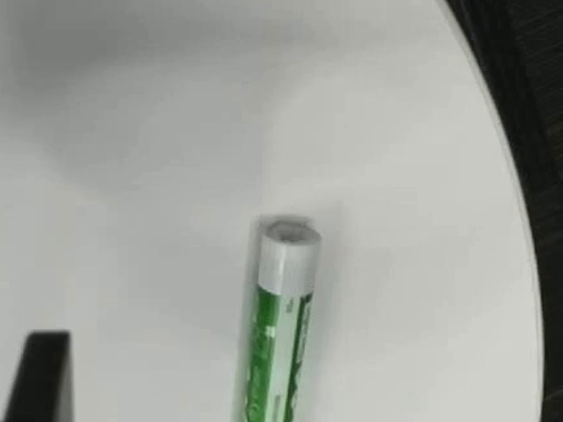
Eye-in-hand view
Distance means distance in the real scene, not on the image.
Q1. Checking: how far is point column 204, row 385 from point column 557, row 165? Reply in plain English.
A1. Straight-line distance, point column 204, row 385 to point column 557, row 165: 0.938 m.

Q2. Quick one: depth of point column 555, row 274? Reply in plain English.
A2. Along the camera's viewing axis, point column 555, row 274 is 1.234 m out.

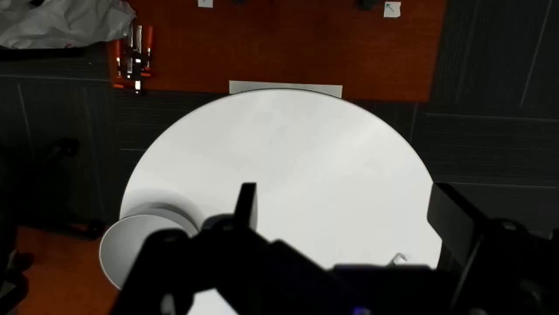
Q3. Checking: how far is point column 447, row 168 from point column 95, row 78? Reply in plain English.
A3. Straight-line distance, point column 447, row 168 to point column 95, row 78: 1.493 m.

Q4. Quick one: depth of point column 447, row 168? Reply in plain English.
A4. Along the camera's viewing axis, point column 447, row 168 is 1.390 m out.

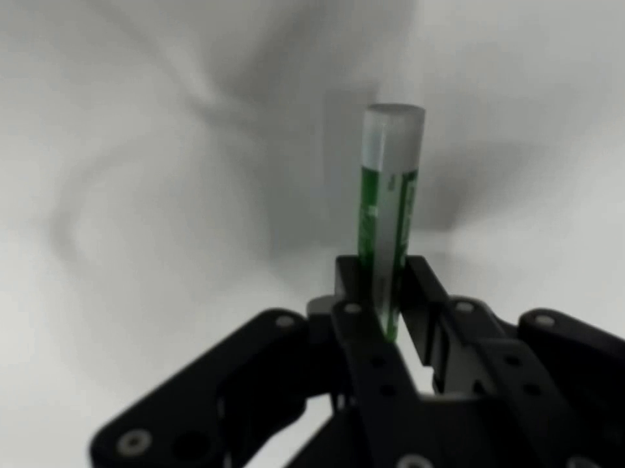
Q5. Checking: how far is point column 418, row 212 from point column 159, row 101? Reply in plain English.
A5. Straight-line distance, point column 418, row 212 to point column 159, row 101: 0.111 m.

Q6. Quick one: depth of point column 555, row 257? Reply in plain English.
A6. Along the camera's viewing axis, point column 555, row 257 is 0.209 m out.

